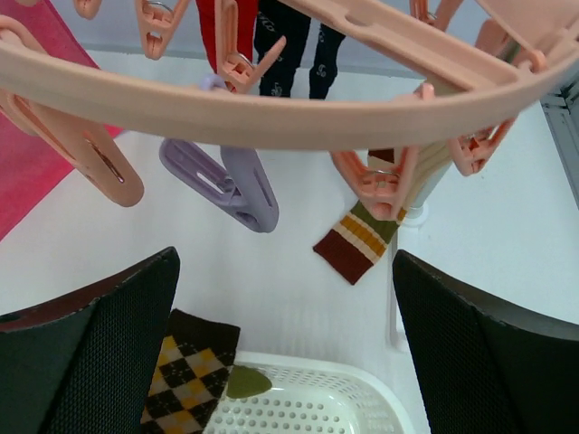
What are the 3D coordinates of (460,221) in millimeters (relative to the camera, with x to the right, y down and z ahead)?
(242, 6, 502)

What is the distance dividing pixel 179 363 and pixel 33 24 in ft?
1.195

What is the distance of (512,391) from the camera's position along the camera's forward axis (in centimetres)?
7.0

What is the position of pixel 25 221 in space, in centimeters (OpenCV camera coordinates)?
(-34.4, 0.7, 45.5)

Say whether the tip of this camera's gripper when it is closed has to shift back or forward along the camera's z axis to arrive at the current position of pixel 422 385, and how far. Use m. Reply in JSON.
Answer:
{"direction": "back", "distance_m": 0.033}

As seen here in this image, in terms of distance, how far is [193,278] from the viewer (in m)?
0.439

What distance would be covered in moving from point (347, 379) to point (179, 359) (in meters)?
0.155

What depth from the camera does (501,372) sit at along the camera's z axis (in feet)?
0.240

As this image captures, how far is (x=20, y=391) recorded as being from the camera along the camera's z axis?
0.210 feet

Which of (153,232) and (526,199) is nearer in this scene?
(153,232)

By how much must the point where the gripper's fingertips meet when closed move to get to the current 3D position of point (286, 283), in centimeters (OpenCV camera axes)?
(-0.3, 6.6, 29.5)

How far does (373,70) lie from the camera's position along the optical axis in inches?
24.56

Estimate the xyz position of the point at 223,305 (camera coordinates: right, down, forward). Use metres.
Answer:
(-0.082, 0.107, 0.427)

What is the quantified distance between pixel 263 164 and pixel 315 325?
24.0 cm

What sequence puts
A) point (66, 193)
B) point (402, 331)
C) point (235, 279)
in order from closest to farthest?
point (402, 331), point (235, 279), point (66, 193)

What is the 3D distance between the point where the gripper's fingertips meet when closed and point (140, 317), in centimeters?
6.0

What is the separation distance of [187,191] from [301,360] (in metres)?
0.282

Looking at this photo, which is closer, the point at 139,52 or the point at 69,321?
the point at 69,321

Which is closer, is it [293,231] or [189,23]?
[293,231]

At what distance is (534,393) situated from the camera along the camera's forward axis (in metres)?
0.064

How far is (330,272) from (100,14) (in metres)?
0.554

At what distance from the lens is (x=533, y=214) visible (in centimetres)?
51.6

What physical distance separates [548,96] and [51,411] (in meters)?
0.834

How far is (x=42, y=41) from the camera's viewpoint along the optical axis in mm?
369

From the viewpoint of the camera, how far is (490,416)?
78 millimetres

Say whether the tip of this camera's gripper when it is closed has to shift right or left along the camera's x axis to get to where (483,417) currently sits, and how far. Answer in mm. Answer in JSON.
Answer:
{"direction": "right", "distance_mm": 47}

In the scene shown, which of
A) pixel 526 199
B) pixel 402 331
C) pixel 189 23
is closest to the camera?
pixel 402 331
